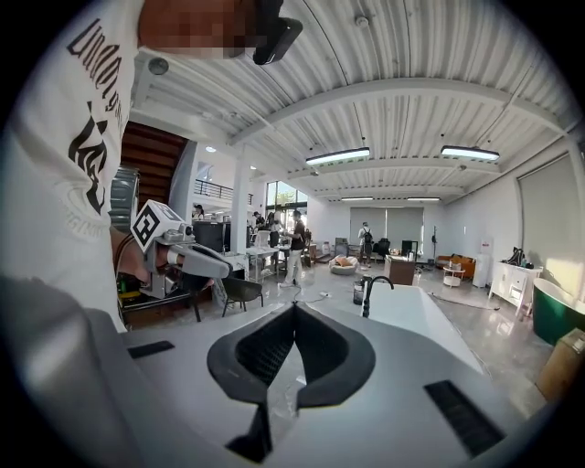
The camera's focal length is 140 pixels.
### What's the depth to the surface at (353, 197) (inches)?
190.1 in.

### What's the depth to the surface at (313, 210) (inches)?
233.2 in.

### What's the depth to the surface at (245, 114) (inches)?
64.7 in.

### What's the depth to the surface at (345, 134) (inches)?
80.4 in.

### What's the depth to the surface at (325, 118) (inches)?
68.2 in.

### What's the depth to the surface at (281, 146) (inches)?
103.0 in.

